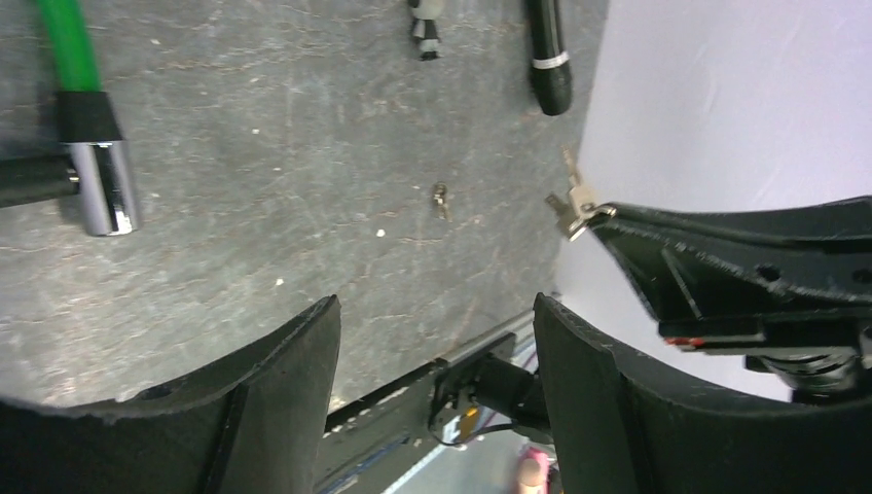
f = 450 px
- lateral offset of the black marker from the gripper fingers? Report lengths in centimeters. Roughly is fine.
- 12 centimeters to the right.
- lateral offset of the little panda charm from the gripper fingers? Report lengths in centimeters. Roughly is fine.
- 1 centimeter to the left.
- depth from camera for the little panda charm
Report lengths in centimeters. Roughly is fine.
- 33 centimeters.
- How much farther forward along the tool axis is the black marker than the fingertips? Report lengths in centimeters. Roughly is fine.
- 38 centimeters.
